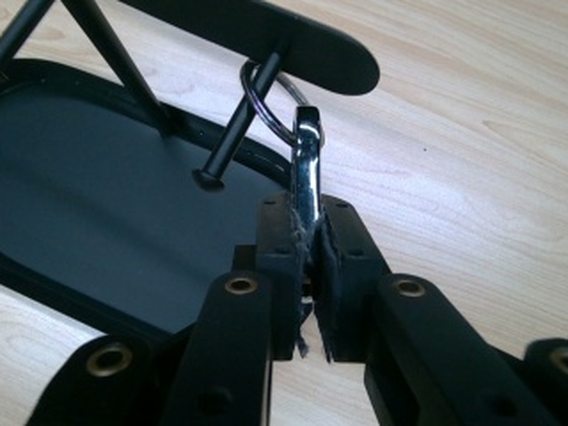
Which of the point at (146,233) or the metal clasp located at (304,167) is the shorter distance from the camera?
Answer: metal clasp located at (304,167)
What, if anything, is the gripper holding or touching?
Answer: A shiny metal piece attached to a ring.
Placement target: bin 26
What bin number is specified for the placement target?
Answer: The specified bin number is 26.
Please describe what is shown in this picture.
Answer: The picture shows a black two-jawed gripper in front of a dark stand with a tray-like base and a peg, on a light wood-grain surface.
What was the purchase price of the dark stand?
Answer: The price of the stand cannot be determined from the photo.
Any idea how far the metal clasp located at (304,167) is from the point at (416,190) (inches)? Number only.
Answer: 9
